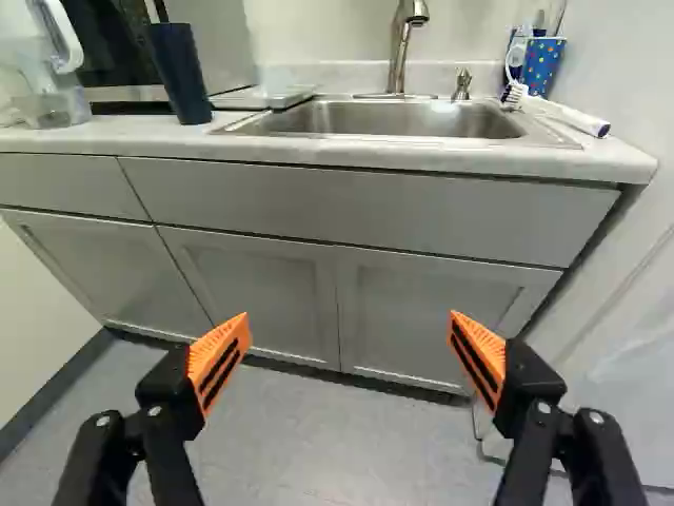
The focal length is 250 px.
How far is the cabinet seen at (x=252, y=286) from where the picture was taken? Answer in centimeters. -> Looks like 69.2 cm.
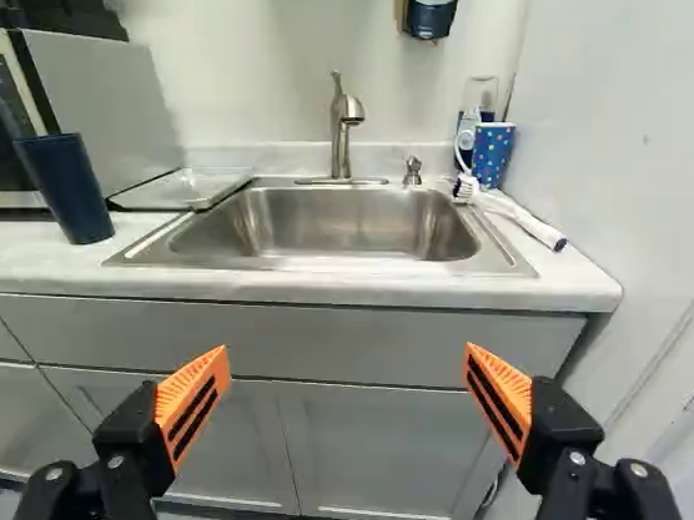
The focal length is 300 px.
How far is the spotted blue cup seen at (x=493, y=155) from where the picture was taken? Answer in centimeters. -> Looks like 71.9 cm.
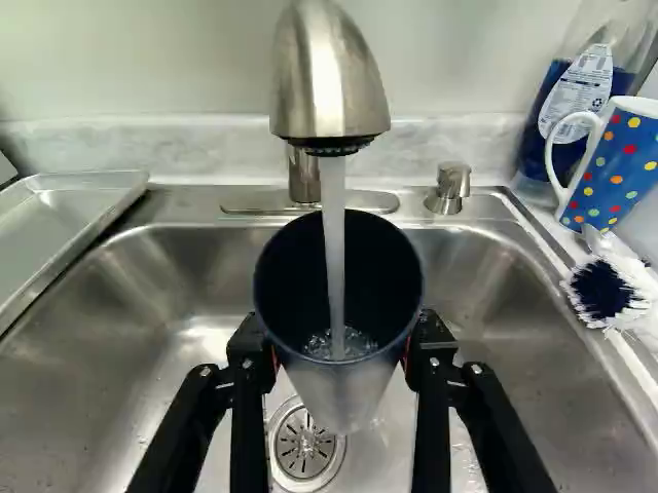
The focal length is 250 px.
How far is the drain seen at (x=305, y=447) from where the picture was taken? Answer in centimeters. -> Looks like 33.9 cm.
